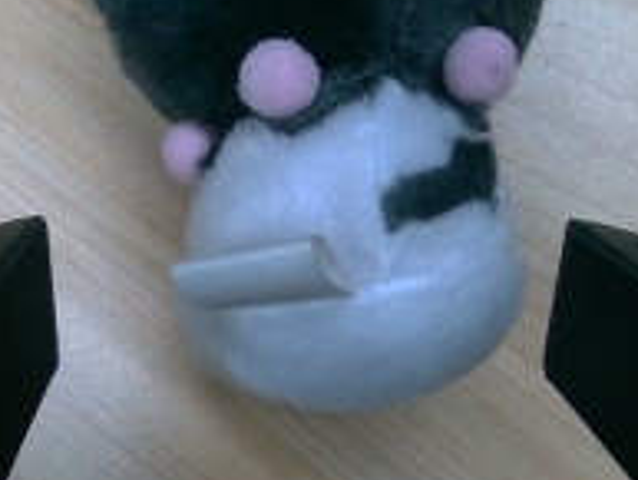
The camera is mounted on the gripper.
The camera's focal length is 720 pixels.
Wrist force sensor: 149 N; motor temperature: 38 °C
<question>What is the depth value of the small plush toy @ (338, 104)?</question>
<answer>It's 9.6 cm away.</answer>
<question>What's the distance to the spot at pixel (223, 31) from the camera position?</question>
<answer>Depth: 9.7 cm.</answer>
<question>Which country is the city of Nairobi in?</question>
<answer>Nairobi is in Kenya.</answer>
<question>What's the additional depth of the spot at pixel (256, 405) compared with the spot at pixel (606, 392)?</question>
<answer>My estimate is 5.5 cm.</answer>
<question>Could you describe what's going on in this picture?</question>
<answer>A fuzzy black and white object with pink balls attached lies on a light wood-grain surface, with a pale, tube-like piece resting on its white part. Two dark gripper fingers come in from the left and right edges.</answer>
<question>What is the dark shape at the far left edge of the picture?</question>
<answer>One of the gripper's fingers.</answer>
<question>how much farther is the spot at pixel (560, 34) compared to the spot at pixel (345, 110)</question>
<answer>That's about 5.0 cm.</answer>
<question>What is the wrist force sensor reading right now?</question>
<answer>149 N.</answer>
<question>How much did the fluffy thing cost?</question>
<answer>I can't tell from the photo.</answer>
